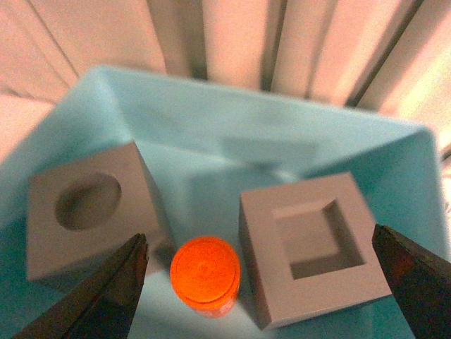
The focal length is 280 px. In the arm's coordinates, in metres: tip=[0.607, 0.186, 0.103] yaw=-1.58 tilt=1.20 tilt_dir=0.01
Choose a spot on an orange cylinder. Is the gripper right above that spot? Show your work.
Orange cylinder: at (205, 275)
Spot straight below the gripper: (241, 327)
Gap right in the picture ≈ -0.023 m
Gap up in the picture ≈ 0.016 m
Picture right, in the arm's axes = (cos(yaw), sin(yaw)) = (cos(-1.58), sin(-1.58)) = (-0.009, -1.000)
Picture up, in the arm's axes = (-sin(yaw), cos(yaw)) = (1.000, -0.009)
Move = gap right * picture right + gap up * picture up = -0.023 * (-0.009, -1.000) + 0.016 * (1.000, -0.009) = (0.016, 0.023) m
Goal = tip + move = (0.607, 0.186) + (0.016, 0.023) = (0.623, 0.209) m
Length of the move = sqrt(0.016^2 + 0.023^2) = 0.028 m
Lined up (within 0.02 m)? 0.028 >= 0.02, so no
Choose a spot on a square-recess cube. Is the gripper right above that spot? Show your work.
Square-recess cube: at (311, 243)
Spot straight below the gripper: (241, 327)
Gap right in the picture ≈ 0.050 m
Gap up in the picture ≈ 0.039 m
Picture right, in the arm's axes = (cos(yaw), sin(yaw)) = (cos(-1.58), sin(-1.58)) = (-0.009, -1.000)
Picture up, in the arm's axes = (-sin(yaw), cos(yaw)) = (1.000, -0.009)
Move = gap right * picture right + gap up * picture up = 0.050 * (-0.009, -1.000) + 0.039 * (1.000, -0.009) = (0.039, -0.050) m
Goal = tip + move = (0.607, 0.186) + (0.039, -0.050) = (0.646, 0.136) m
Length of the move = sqrt(0.039^2 + (-0.050)^2) = 0.063 m
Lined up (within 0.02 m)? 0.063 >= 0.02, so no
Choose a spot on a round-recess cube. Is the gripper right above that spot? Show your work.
Round-recess cube: at (87, 208)
Spot straight below the gripper: (241, 327)
Gap right in the picture ≈ -0.120 m
Gap up in the picture ≈ 0.070 m
Picture right, in the arm's axes = (cos(yaw), sin(yaw)) = (cos(-1.58), sin(-1.58)) = (-0.009, -1.000)
Picture up, in the arm's axes = (-sin(yaw), cos(yaw)) = (1.000, -0.009)
Move = gap right * picture right + gap up * picture up = -0.120 * (-0.009, -1.000) + 0.070 * (1.000, -0.009) = (0.071, 0.119) m
Goal = tip + move = (0.607, 0.186) + (0.071, 0.119) = (0.678, 0.305) m
Length of the move = sqrt(0.071^2 + 0.119^2) = 0.139 m
Lined up (within 0.02 m)? 0.139 >= 0.02, so no
